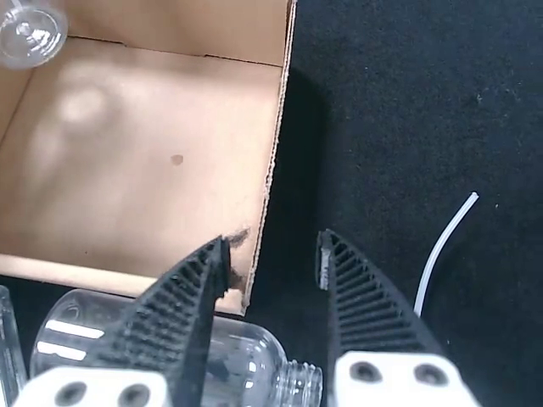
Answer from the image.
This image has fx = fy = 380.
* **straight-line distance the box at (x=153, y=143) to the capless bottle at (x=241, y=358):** 122 mm.
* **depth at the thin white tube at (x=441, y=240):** 197 mm.
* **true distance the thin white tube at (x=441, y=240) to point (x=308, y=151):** 83 mm.
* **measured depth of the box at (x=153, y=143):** 214 mm.
